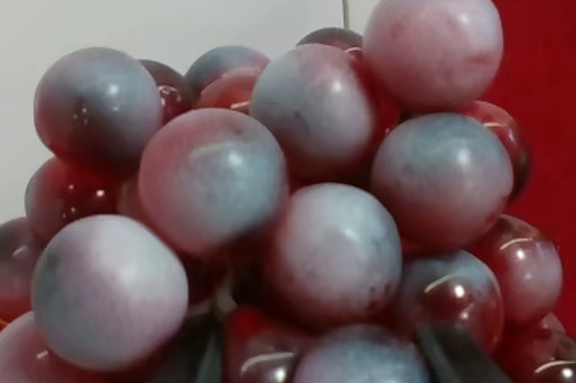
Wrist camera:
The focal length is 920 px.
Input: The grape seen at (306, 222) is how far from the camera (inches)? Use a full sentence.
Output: The camera is separated from the grape seen at (306, 222) by 4.3 inches.
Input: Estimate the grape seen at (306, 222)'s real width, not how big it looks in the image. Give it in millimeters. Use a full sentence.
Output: Edge to edge, the grape seen at (306, 222) spans 16 millimeters.
